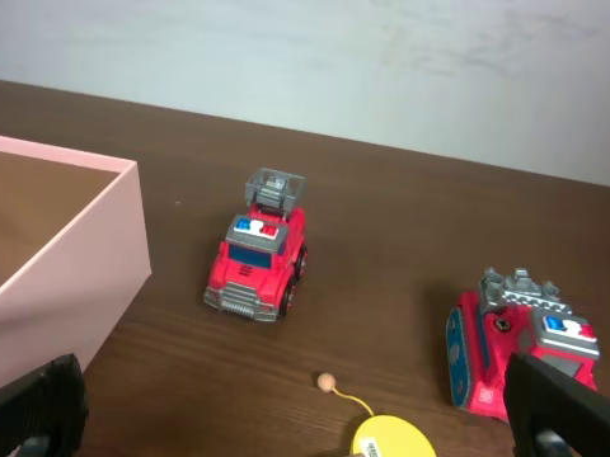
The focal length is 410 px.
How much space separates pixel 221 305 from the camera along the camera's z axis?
0.961 feet

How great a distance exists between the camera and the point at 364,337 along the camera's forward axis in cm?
31.5

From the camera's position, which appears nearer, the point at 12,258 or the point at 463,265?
the point at 12,258

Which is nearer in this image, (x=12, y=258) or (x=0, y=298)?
(x=0, y=298)

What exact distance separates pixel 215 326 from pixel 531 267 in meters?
0.312

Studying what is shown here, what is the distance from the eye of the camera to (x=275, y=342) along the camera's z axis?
299 millimetres

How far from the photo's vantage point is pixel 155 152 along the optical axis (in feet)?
1.655

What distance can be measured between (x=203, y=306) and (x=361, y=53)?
1.319 ft

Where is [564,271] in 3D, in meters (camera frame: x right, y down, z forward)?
(0.255, 0.042, 0.417)

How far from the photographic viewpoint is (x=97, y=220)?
0.788 feet

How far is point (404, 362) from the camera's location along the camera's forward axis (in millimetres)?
301

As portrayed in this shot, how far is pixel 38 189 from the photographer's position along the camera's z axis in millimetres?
297

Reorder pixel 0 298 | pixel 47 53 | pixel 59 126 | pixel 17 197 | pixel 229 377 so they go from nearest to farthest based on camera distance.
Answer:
pixel 0 298 → pixel 229 377 → pixel 17 197 → pixel 59 126 → pixel 47 53

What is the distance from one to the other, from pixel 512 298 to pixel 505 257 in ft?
0.526

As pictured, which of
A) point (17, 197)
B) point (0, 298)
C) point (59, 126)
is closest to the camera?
point (0, 298)

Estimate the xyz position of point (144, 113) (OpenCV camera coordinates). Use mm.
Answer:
(-239, -171, 598)

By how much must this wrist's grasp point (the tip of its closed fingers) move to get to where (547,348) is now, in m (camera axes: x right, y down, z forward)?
(0.135, 0.030, 0.133)

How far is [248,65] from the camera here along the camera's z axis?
57.6cm

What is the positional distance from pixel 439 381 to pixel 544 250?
23.2 cm

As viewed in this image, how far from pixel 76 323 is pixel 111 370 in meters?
0.044

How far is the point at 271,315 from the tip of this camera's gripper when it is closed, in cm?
19.7

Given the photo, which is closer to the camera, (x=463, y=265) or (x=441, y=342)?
(x=441, y=342)

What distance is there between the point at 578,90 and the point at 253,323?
0.505 meters

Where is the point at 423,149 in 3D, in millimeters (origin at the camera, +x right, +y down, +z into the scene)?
(171, -115, 606)

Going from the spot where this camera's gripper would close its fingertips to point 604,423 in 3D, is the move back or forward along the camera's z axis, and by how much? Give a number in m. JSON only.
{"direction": "back", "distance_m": 0.030}

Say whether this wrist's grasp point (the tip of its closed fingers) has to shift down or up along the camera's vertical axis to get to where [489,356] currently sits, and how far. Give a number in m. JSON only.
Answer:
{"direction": "down", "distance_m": 0.044}

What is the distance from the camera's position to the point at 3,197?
0.305 meters
